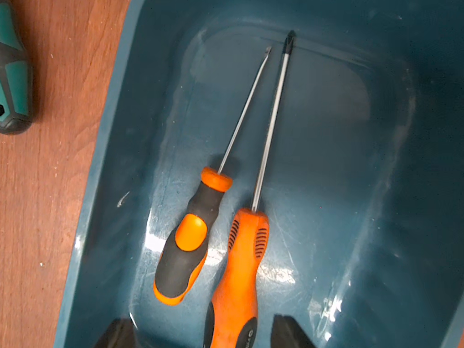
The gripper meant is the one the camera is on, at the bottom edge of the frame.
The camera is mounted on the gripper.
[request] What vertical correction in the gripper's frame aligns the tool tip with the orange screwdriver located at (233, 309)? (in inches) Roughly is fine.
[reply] The TCP, moving up or down in gripper coordinates to center on the orange screwdriver located at (233, 309), needs to go 2in down.
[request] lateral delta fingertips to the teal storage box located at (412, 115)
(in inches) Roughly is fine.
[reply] 4in right to line up with the teal storage box located at (412, 115).
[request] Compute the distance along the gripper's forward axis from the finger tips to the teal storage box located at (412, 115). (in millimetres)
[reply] About 103mm along the axis.
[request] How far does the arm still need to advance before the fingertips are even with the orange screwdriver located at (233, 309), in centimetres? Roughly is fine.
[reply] Roughly 6cm.
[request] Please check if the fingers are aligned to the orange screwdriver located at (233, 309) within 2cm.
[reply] no
